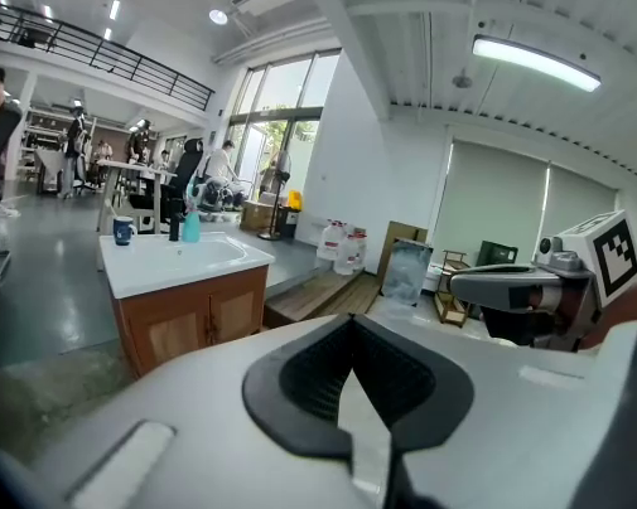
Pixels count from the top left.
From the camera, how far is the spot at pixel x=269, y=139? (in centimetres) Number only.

425.8

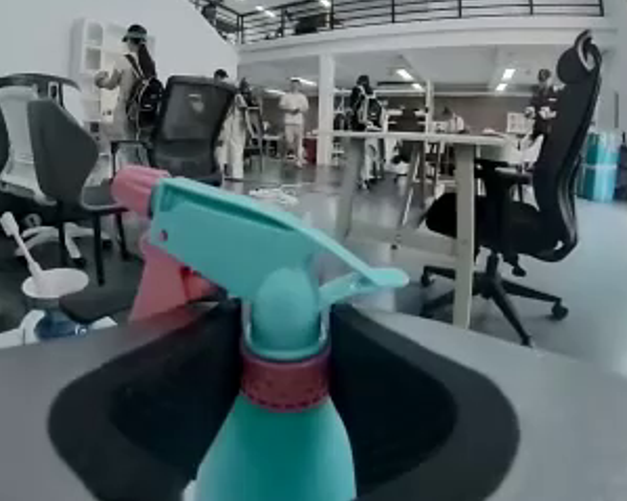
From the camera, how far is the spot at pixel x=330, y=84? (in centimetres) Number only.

551.2

